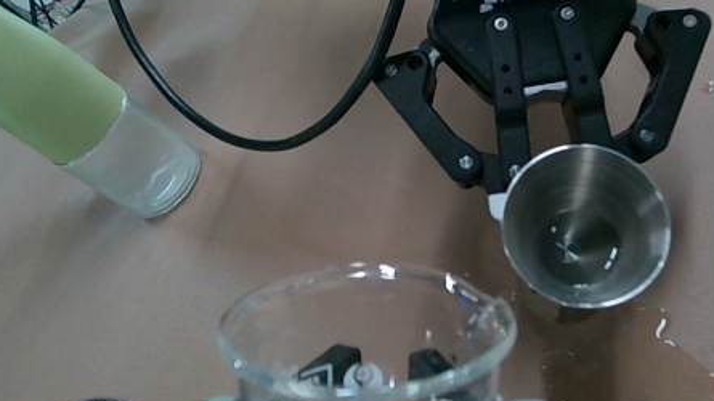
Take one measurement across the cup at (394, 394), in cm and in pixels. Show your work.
Physical size ~ 4.6 cm
Edges: (241, 394), (498, 394)
Size in pixels = 498 - 241 = 257 px
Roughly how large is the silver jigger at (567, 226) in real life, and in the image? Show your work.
Physical size ~ 4.7 cm
Edges: (503, 226), (669, 226)
Size in pixels = 669 - 503 = 166 px
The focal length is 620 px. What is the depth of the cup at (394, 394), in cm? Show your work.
Distance from the camera = focal length * physical size / size in pixels = 620 * 4.6 / 257 = 11.1 cm
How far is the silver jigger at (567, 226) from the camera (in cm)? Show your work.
Distance from the camera = focal length * physical size / size in pixels = 620 * 4.7 / 166 = 17.6 cm
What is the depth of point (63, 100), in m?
0.416
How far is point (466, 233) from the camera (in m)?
0.358
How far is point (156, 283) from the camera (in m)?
0.455
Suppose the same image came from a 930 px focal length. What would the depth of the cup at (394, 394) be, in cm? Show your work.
Distance from the camera = focal length * physical size / size in pixels = 930 * 4.6 / 257 = 16.6 cm
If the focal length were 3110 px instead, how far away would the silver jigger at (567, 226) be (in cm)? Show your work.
Distance from the camera = focal length * physical size / size in pixels = 3110 * 4.7 / 166 = 88.1 cm
